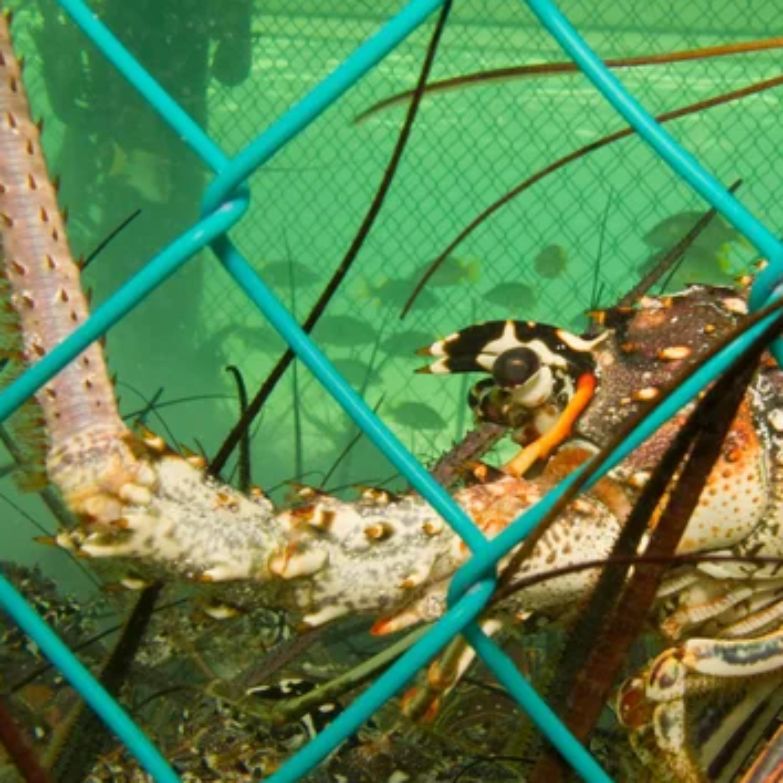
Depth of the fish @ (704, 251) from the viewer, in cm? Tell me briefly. Roughly 115.2 cm.
